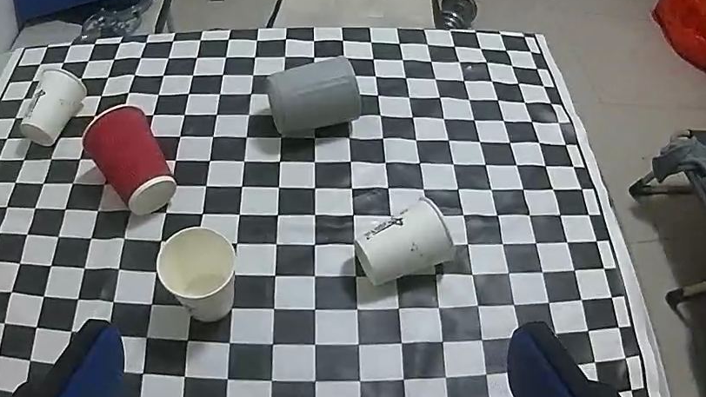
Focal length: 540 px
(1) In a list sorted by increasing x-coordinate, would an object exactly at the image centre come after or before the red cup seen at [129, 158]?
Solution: after
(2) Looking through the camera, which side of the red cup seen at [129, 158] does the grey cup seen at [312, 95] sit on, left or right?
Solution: right
